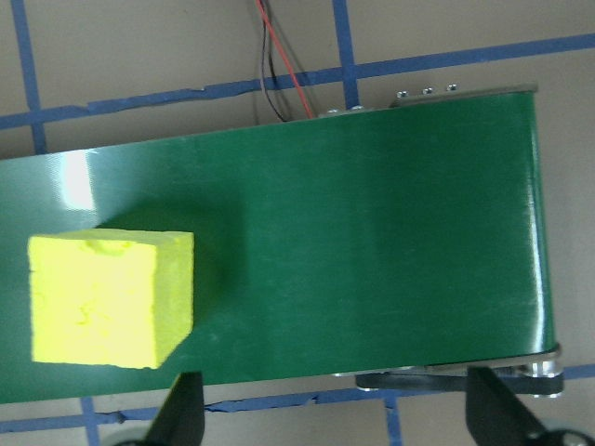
Query: The yellow block at pixel (107, 299) — depth?
[A] 7 centimeters [B] 5 centimeters [C] 12 centimeters [D] 20 centimeters
Result: [D] 20 centimeters
Query: Which is the far one, pixel (506, 298) or pixel (194, 97)?
[A] pixel (506, 298) [B] pixel (194, 97)
Result: [B] pixel (194, 97)
Query: What's the z-distance of pixel (488, 415) from the camera?
[A] 53 centimeters [B] 26 centimeters [C] 13 centimeters
Result: [C] 13 centimeters
Query: Compared with pixel (503, 249), is pixel (217, 56) closer to the camera?
[A] Yes [B] No
Result: [B] No
Query: So how far away from us is pixel (453, 348) in this picture?
[A] 25 centimeters [B] 15 centimeters
Result: [A] 25 centimeters
Query: What's the as-the-crow-flies distance from pixel (488, 415) to the yellow block at pixel (107, 299)?
[A] 36 centimeters [B] 4 centimeters [C] 17 centimeters [D] 8 centimeters
Result: [C] 17 centimeters
